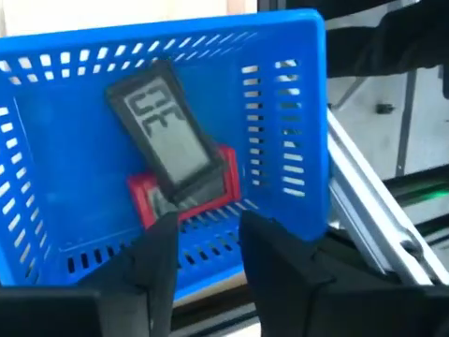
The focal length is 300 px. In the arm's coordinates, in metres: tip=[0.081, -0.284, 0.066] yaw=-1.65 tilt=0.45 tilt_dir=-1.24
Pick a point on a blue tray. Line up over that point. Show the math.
Blue tray: at (33, 140)
Spot straight below the gripper: (158, 188)
Gap right in the image ≈ -0.060 m
Gap up in the image ≈ 0.026 m
Image right, in the arm's axes = (cos(yaw), sin(yaw)) = (cos(-1.65), sin(-1.65)) = (-0.079, -0.997)
Image up, in the arm's axes = (-sin(yaw), cos(yaw)) = (0.997, -0.079)
Move = gap right · image right + gap up · image up = -0.060 · (-0.079, -0.997) + 0.026 · (0.997, -0.079) = (0.031, 0.058) m
New position = tip + move = (0.081, -0.284) + (0.031, 0.058) = (0.112, -0.226) m
Distance to move = √(0.031² + 0.058²) = 0.066 m
Already lined up (within 0.02 m)? 0.066 ≥ 0.02, so no
